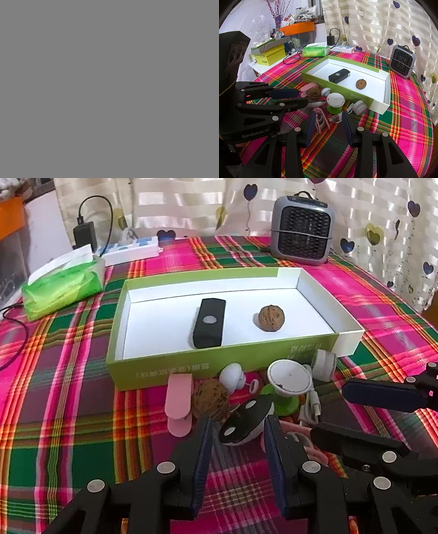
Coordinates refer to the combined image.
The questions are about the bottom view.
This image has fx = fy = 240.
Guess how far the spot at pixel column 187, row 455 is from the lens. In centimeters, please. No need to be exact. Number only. 9
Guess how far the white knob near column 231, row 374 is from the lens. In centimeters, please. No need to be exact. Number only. 18
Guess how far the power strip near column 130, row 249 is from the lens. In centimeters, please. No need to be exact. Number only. 40
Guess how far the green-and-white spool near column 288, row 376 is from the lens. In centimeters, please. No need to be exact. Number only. 17
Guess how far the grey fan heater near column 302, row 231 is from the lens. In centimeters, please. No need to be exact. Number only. 37
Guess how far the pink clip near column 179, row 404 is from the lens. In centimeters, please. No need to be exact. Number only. 16
